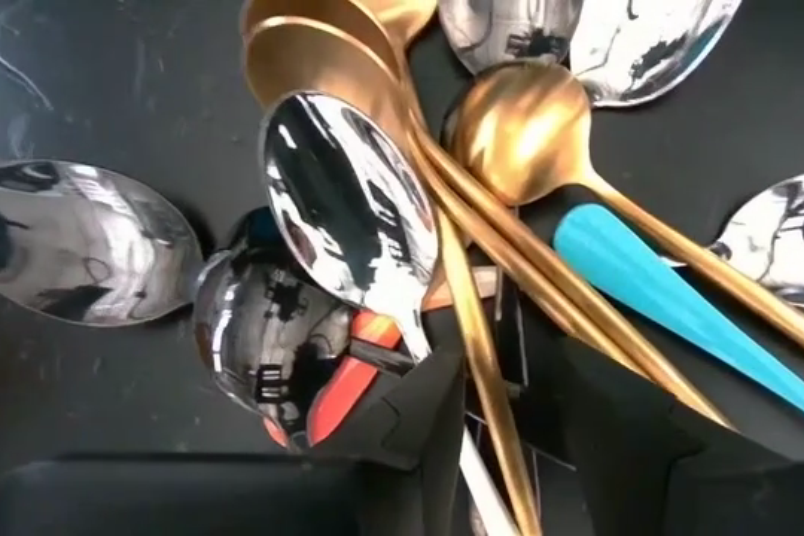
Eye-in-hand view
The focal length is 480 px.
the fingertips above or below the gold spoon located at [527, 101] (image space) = Below
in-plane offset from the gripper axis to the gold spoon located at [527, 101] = Right: 3 mm, up: 55 mm
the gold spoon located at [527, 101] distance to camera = 101 mm
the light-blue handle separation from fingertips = 32 mm
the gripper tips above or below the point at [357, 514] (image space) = Above
